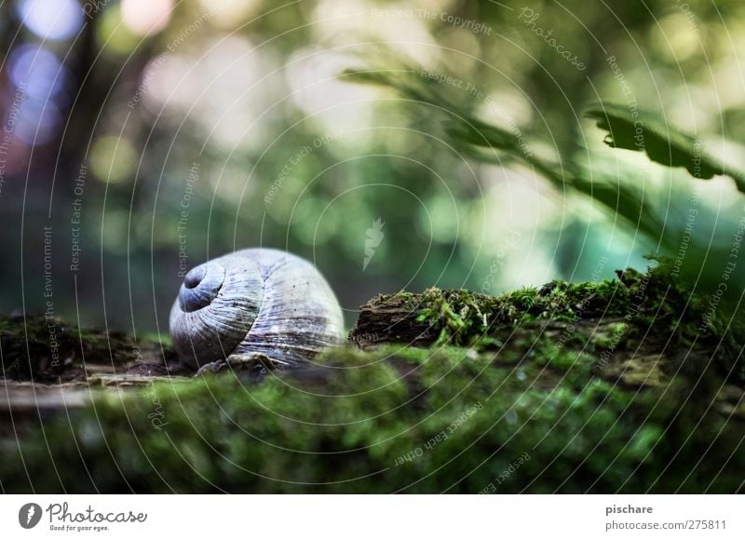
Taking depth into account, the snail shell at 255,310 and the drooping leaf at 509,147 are 73 millimeters apart.
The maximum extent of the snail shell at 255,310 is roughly 40 millimeters.
